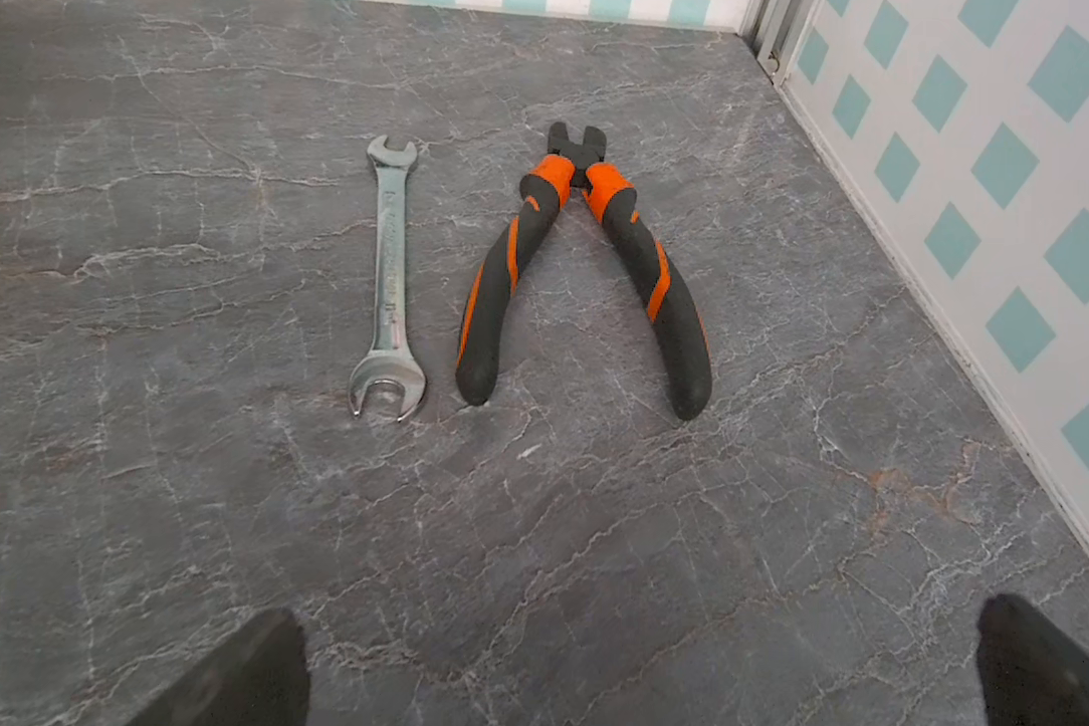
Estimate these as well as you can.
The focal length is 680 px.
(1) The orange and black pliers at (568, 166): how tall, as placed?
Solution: about 21 millimetres
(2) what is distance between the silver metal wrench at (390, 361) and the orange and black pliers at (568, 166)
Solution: about 116 millimetres
